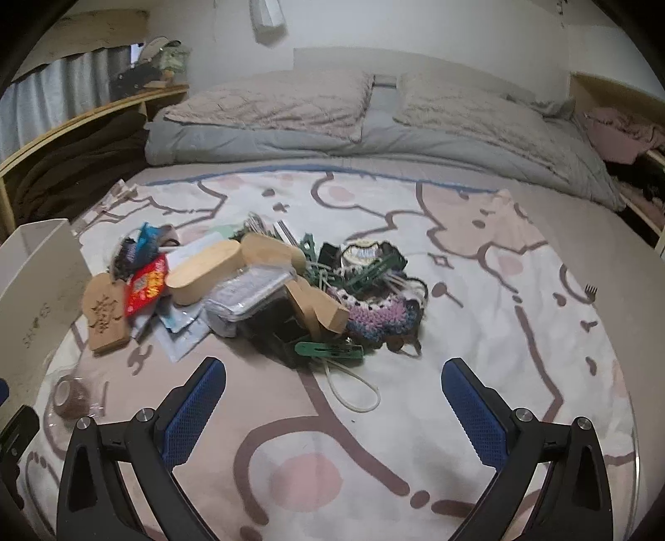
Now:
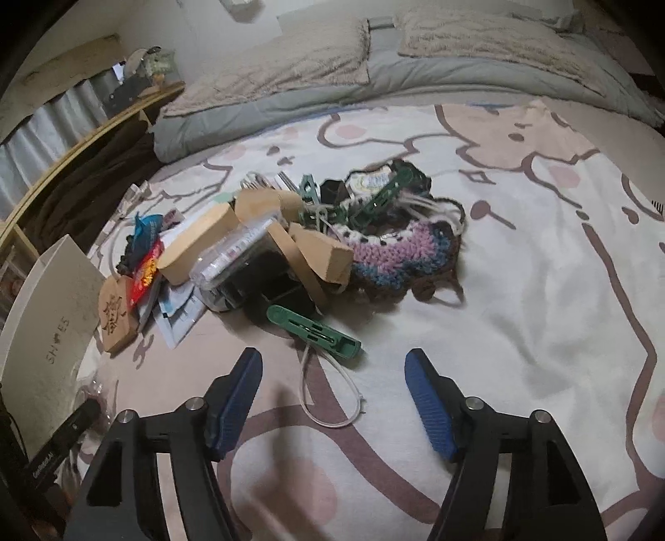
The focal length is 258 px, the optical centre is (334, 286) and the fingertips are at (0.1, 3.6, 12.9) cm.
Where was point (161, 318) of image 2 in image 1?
[160, 330]
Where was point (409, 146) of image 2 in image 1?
[389, 221]
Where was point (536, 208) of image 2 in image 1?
[481, 292]
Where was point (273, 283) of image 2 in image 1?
[283, 325]
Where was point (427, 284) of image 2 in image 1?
[398, 340]
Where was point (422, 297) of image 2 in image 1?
[393, 348]
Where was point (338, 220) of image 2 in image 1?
[337, 284]
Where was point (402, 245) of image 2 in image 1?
[383, 312]
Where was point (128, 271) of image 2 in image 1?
[124, 276]
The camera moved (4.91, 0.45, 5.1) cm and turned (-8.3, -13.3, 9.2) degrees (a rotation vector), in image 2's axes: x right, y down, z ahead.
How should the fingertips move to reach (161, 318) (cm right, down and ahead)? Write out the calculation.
Match in image 1: (160, 330)
Lens distortion: noticeable, but triangulation still works here
Without the rotation = (160, 330) rotated by (8.3, 13.3, -9.2) degrees = (244, 309)
Disparity in x = 244 - 161 = 83 px
Pixels from centre = 244 - 334 = -90 px
Depth = (focal length · move right - pixels from centre · move ahead) / disparity = (258 · 4.91 - (-90) · 5.1) / 83 = (1266.78 - (-459)) / 83 = 1725.78 / 83 = 20.8 cm
Right of the camera ≈ -16.9 cm
Down from the camera ≈ 3.0 cm
From the fingertips = (right, down, depth) - fingertips = (-16.9, 3.0, 20.8) - (0.1, 3.6, 12.9) = (-17.0, -0.6, 7.9) cm
Between the fingers? no
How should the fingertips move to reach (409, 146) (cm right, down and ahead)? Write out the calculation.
Match in image 1: (389, 221)
Lens distortion: too large to triangulate
Estimated depth ≈ 26.5 cm
Right of the camera ≈ 8.9 cm
Down from the camera ≈ -16.7 cm
From the fingertips = (right, down, depth) - fingertips = (8.9, -16.7, 26.5) - (0.1, 3.6, 12.9) = (8.8, -20.3, 13.6) cm
Between the fingers? no
